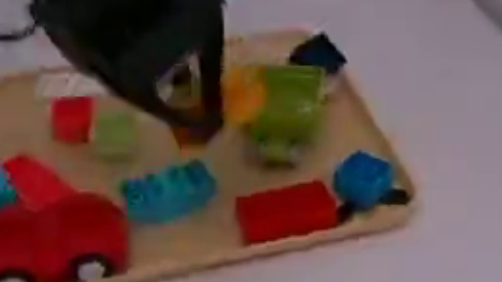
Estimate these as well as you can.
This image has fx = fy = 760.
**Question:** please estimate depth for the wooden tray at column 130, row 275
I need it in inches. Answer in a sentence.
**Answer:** The wooden tray at column 130, row 275 lies at roughly 18.7 inches from the camera.

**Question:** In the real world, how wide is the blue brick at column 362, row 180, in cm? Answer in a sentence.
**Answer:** A gripper closing on the blue brick at column 362, row 180 needs an opening of about 3.6 centimeters.

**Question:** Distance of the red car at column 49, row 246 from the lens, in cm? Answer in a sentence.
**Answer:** Along the camera's viewing axis, the red car at column 49, row 246 is 46.7 centimeters out.

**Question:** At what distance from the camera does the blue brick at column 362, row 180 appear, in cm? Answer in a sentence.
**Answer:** Looking through the camera, the blue brick at column 362, row 180 is about 52.0 centimeters away.

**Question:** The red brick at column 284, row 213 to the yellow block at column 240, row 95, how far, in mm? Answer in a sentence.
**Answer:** The actual distance between the red brick at column 284, row 213 and the yellow block at column 240, row 95 is close to 104 millimeters.

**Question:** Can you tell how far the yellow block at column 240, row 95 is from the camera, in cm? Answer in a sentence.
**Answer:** Relative to the camera, the yellow block at column 240, row 95 sits at a depth of 55.6 centimeters.

